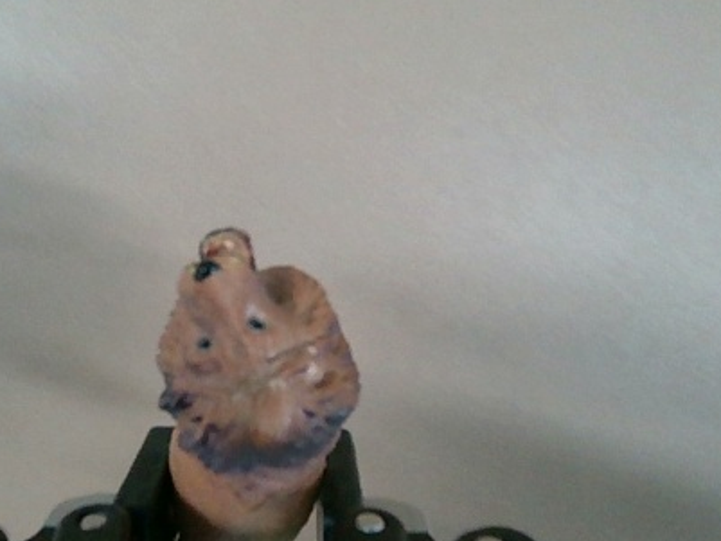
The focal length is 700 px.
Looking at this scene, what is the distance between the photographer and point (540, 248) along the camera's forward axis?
295 millimetres

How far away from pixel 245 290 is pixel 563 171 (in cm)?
22.3

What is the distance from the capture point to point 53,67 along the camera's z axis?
26.3 cm

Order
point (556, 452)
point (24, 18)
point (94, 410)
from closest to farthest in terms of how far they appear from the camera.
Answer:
point (24, 18)
point (94, 410)
point (556, 452)

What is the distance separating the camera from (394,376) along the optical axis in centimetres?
29.7

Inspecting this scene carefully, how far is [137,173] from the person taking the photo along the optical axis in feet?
0.89

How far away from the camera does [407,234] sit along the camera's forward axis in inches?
11.35

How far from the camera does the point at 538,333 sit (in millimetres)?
301

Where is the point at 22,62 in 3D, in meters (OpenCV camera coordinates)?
(-0.134, -0.083, 0.261)

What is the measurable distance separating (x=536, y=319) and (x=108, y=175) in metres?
0.19

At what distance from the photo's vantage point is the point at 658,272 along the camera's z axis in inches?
11.91

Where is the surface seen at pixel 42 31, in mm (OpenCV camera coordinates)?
(-126, -95, 260)

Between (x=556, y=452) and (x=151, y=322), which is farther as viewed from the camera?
(x=556, y=452)

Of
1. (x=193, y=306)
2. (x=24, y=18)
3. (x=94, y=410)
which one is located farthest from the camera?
(x=94, y=410)

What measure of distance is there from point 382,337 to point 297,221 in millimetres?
59

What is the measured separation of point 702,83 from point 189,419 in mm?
270

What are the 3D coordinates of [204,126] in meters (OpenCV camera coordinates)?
(-0.063, -0.058, 0.273)

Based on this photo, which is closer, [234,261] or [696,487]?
[234,261]

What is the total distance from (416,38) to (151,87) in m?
0.11

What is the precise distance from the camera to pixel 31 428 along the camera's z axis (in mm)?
283

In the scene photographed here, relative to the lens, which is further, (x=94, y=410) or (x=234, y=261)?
(x=94, y=410)

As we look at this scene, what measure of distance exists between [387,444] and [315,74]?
157 mm

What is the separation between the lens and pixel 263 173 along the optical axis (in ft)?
0.91
